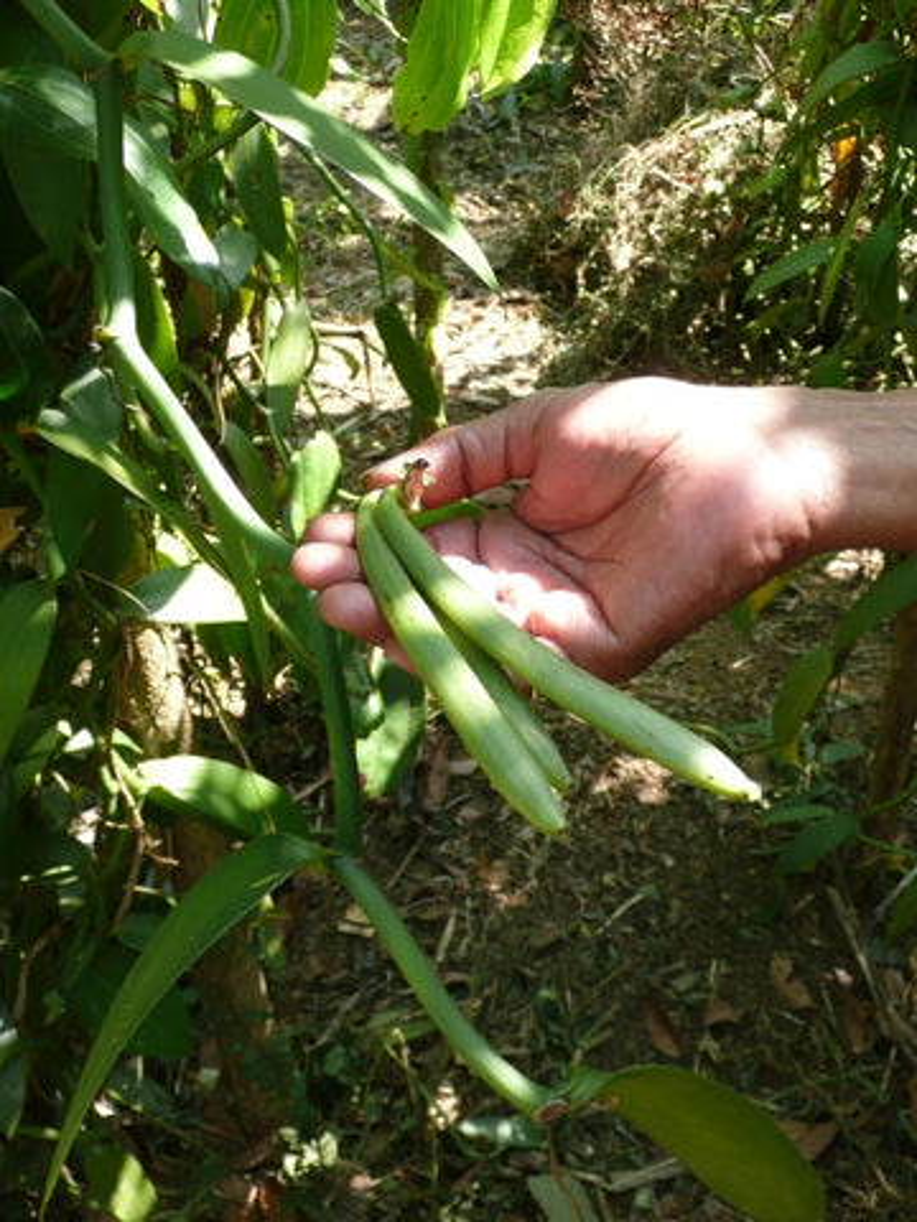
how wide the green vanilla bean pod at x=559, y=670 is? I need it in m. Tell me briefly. About 0.013m.
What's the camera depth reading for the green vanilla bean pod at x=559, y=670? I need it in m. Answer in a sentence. It's about 0.720m away.
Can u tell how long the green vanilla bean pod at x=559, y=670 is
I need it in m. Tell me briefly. About 0.153m, I think.
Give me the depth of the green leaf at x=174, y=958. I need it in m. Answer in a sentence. It's 0.697m away.
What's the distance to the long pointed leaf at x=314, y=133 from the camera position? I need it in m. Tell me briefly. About 0.669m.
